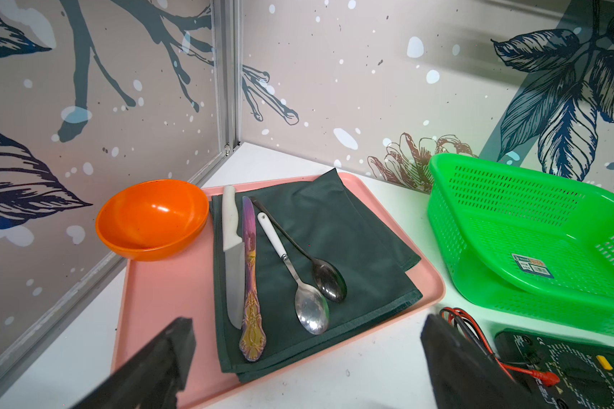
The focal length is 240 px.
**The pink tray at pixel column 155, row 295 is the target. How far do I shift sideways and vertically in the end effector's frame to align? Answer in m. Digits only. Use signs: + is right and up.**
[-0.167, -0.129]

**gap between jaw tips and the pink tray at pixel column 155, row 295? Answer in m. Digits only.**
0.245

